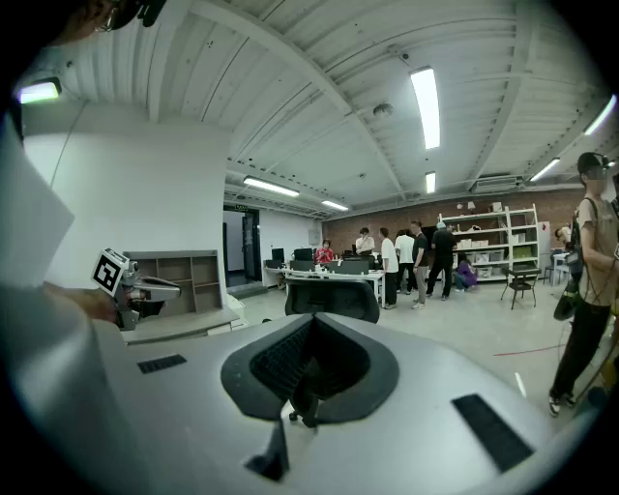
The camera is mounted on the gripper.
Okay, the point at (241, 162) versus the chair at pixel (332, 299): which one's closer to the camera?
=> the chair at pixel (332, 299)
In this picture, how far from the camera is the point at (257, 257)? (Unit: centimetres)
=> 476.1 centimetres
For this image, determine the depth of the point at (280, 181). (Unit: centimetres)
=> 321.8 centimetres
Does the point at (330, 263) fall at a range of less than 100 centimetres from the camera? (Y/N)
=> N
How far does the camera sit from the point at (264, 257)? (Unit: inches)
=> 189.1 inches
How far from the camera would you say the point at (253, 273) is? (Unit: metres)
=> 4.885 metres
